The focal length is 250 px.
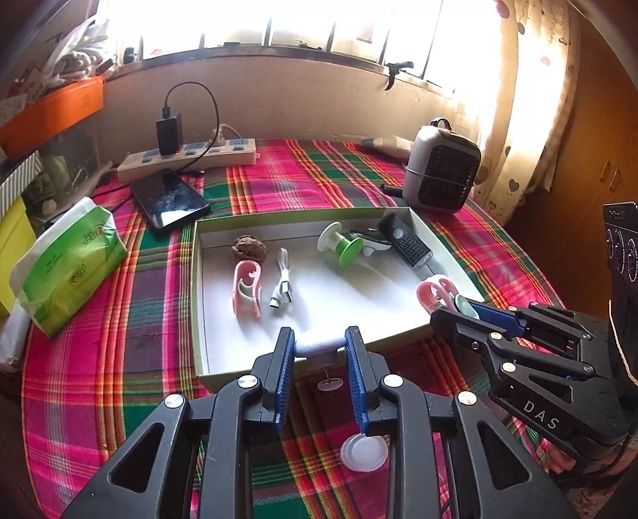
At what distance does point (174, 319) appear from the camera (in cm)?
17.4

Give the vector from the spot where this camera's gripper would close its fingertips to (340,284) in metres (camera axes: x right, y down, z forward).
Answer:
(0.020, -0.023, 0.095)

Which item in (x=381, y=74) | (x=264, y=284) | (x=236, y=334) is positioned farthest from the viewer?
(x=381, y=74)

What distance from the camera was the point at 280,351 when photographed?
0.097 m

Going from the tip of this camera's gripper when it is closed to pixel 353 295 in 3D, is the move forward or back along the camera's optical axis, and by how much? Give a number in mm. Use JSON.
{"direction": "forward", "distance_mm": 88}

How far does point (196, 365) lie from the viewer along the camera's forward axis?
0.119 metres

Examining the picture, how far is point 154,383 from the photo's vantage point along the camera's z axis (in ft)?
0.444

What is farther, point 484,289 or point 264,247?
point 484,289

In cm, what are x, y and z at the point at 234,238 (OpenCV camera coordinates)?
(-8.4, -3.2, 23.2)

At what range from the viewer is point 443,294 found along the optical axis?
145mm

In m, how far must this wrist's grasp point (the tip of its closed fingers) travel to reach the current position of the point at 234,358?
0.073

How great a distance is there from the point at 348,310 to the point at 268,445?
12.6 centimetres

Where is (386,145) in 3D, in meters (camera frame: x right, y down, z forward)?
(0.151, -0.279, 0.481)

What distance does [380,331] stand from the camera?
0.647ft

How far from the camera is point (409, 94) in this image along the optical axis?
1.622 feet

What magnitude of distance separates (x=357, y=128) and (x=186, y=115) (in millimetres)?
413

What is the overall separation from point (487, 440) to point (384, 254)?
0.748 feet

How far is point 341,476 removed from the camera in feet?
0.383

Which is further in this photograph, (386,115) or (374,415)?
(386,115)

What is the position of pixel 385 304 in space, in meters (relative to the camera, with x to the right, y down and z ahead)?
(0.061, 0.030, 0.218)

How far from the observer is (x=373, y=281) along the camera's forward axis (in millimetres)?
235

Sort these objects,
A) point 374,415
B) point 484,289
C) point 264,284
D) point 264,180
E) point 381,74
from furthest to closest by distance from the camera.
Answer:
point 381,74
point 264,180
point 484,289
point 264,284
point 374,415

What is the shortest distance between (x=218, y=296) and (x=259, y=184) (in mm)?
194

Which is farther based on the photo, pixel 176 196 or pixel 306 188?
pixel 306 188

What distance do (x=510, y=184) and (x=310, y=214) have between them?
2.961 ft

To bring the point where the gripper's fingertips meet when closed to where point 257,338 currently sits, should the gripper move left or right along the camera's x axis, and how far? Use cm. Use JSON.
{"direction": "left", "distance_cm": 4.5}

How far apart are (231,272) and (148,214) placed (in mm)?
148
